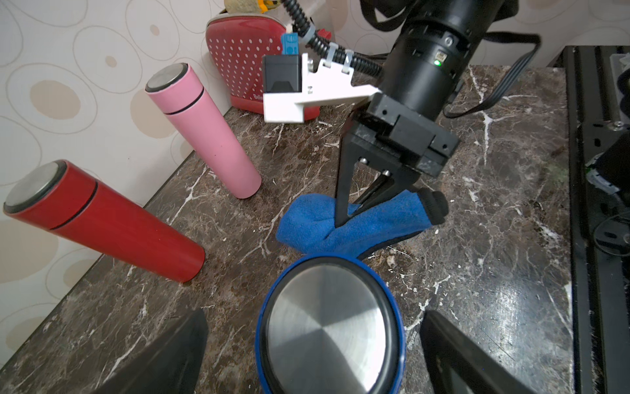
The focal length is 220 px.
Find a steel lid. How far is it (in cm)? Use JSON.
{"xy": [327, 328], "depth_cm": 9.1}
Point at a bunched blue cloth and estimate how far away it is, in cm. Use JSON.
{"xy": [323, 224], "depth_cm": 20.0}
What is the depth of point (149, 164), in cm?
52.7
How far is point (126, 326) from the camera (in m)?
0.356
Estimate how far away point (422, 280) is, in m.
0.291
